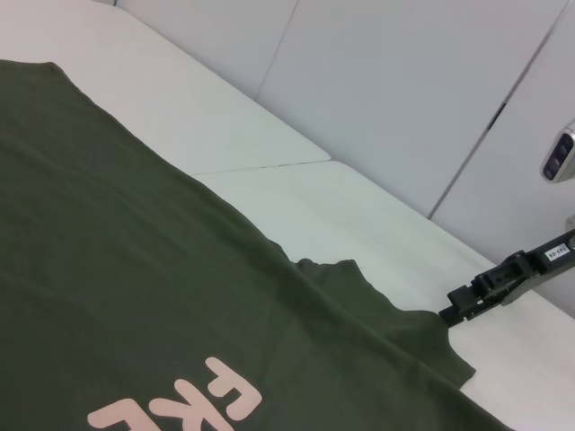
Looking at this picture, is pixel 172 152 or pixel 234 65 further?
pixel 234 65

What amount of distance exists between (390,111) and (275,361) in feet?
1.88

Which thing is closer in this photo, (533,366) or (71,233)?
(71,233)

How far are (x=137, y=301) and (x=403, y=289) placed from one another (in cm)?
32.1

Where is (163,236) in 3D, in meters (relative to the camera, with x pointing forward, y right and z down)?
(0.479, -0.103, 0.015)

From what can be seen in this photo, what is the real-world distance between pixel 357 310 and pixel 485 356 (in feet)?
0.50

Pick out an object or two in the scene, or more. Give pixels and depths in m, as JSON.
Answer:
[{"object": "pale panelled wall", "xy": [404, 81], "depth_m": 0.849}]

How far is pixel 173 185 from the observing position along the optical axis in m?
0.57

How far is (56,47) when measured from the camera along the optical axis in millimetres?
765

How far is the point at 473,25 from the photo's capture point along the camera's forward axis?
0.78 meters

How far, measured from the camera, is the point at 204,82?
0.96 meters

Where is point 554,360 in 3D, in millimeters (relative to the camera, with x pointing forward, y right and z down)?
(618, 305, 158)

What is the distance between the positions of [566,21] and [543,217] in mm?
262

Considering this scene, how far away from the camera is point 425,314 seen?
543mm

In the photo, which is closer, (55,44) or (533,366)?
(533,366)

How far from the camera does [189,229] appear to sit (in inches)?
20.01

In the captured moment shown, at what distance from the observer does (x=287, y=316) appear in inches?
17.80

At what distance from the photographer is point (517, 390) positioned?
0.53 m
